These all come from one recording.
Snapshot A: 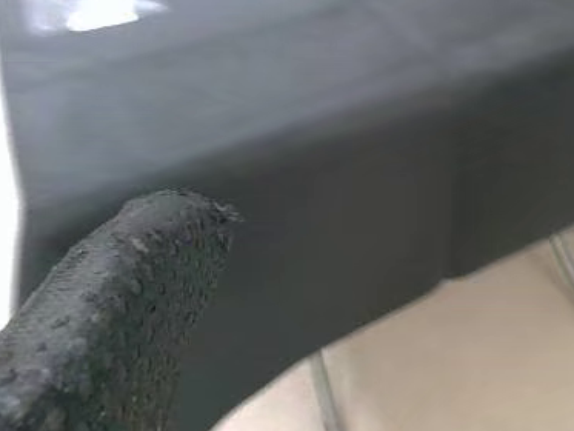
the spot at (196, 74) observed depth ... 25.7 centimeters
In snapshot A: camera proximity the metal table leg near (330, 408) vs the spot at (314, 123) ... the spot at (314, 123)
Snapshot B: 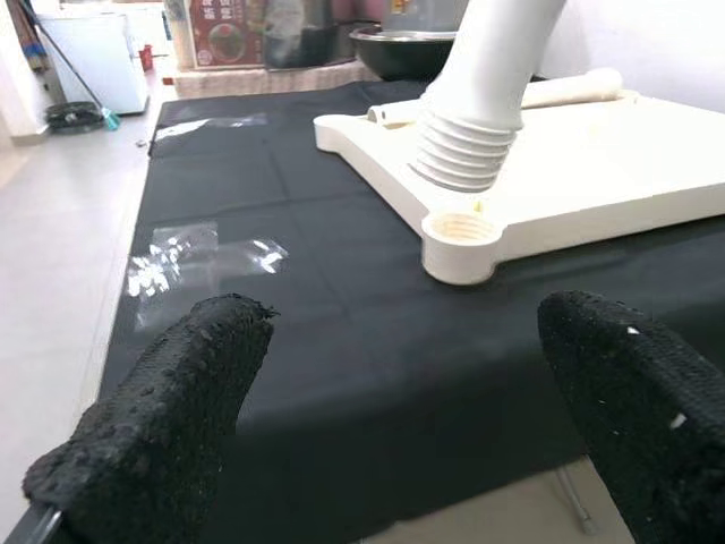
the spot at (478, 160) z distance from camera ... 25.5 centimeters
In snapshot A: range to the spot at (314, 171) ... 23.6 centimeters
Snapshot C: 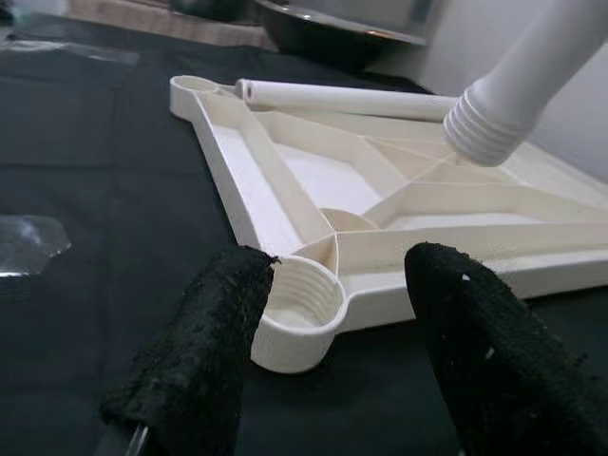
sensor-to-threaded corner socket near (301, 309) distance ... 20.6 centimeters
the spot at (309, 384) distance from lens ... 18.9 centimeters
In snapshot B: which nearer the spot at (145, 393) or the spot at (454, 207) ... the spot at (145, 393)
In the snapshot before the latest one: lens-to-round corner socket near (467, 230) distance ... 33.9 centimeters
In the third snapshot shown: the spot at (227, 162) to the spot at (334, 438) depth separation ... 10.9 centimeters
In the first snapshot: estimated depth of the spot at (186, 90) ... 25.0 centimeters
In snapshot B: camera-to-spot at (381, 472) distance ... 27.6 centimeters
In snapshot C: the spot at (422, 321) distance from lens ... 8.8 centimeters
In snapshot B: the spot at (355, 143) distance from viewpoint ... 52.9 centimeters
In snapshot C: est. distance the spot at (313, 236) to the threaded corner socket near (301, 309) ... 5.4 centimeters
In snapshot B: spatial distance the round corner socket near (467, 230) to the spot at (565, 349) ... 25.4 centimeters
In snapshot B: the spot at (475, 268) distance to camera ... 32.8 centimeters
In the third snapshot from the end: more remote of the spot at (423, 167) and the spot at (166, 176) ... the spot at (423, 167)
